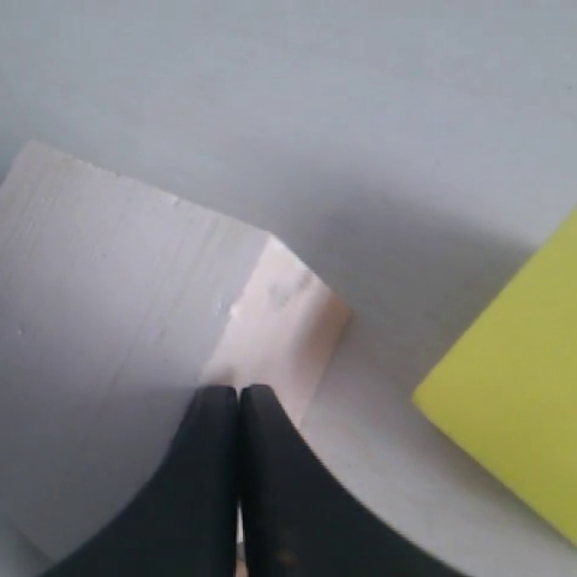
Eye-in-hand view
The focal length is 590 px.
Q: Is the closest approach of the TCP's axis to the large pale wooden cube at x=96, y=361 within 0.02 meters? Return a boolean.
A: False
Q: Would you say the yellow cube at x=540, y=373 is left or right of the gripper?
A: Right, I think.
